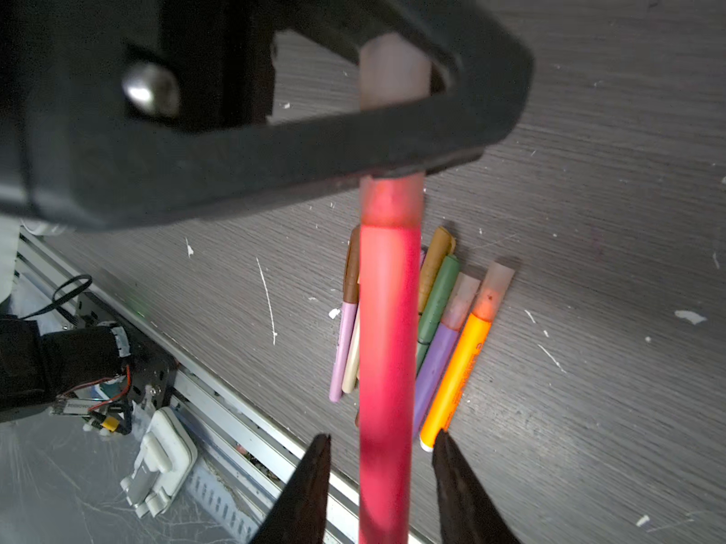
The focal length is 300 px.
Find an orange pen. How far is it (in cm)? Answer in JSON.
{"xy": [498, 276], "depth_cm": 19.7}
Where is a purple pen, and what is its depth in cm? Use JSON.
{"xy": [465, 288], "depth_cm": 20.3}
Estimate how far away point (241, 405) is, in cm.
30.5
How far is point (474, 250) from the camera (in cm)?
21.2
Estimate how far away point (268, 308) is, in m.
0.289
